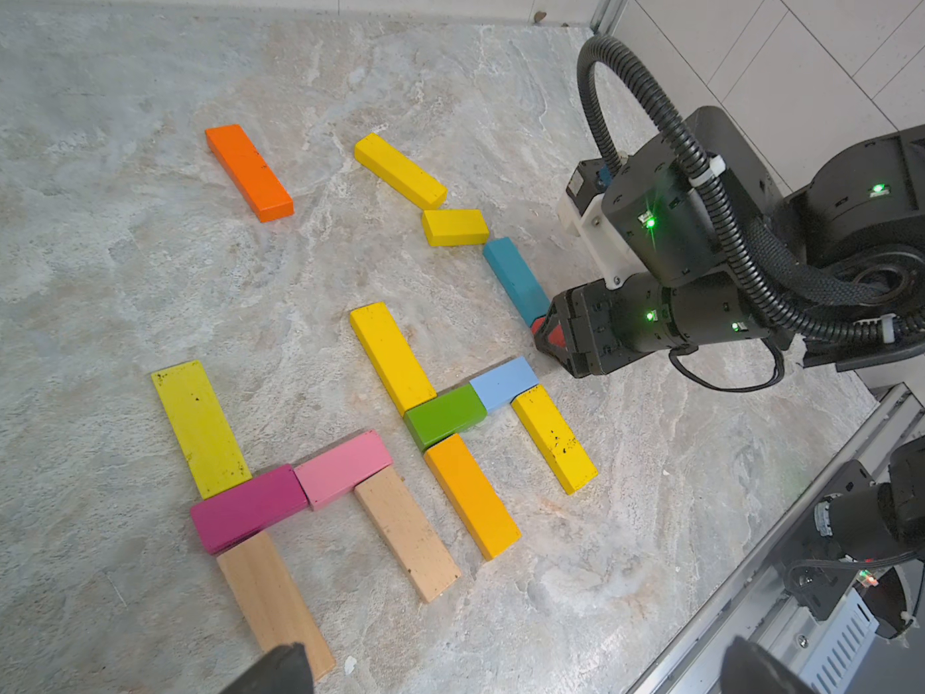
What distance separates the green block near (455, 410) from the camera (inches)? about 13.9 in
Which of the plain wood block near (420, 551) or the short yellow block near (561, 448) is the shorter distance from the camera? the plain wood block
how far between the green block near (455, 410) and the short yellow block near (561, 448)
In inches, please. about 3.7 in
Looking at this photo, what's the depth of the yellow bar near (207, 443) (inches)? about 11.2 in
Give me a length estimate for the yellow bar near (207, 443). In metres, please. about 0.085 m
